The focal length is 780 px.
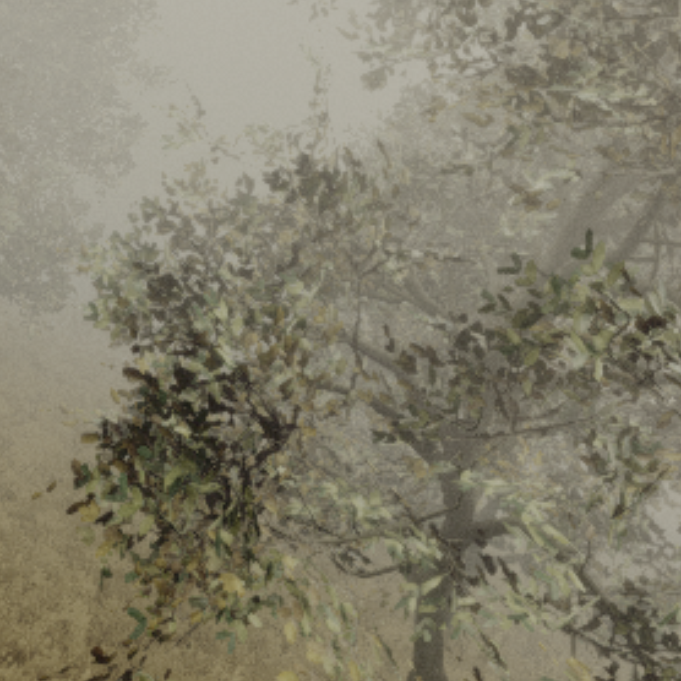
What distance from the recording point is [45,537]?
12708 mm

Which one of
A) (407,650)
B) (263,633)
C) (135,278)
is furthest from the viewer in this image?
(407,650)

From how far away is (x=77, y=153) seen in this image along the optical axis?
1035 inches

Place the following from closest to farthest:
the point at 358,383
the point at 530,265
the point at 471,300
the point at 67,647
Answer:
1. the point at 530,265
2. the point at 67,647
3. the point at 471,300
4. the point at 358,383

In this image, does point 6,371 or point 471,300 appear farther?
point 6,371

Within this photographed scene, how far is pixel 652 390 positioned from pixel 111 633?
312 inches

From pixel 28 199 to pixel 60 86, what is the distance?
4174 mm

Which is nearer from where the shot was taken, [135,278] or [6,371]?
[135,278]

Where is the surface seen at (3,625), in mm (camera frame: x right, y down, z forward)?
(-3981, 3222, 9562)

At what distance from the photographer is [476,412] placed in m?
8.21

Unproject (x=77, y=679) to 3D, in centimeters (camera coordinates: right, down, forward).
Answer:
(-306, 372, 954)

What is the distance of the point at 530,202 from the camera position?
728 cm

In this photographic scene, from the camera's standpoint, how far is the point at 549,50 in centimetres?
600

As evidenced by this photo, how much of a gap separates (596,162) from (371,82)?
4097 mm

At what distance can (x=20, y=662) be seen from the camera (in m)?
9.70

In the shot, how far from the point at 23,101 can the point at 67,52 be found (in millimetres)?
2441

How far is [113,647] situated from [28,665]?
115cm

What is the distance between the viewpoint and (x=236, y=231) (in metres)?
10.7

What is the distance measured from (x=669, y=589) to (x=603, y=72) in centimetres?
464

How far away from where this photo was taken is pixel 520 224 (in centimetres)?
1186

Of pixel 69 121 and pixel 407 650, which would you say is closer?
pixel 407 650
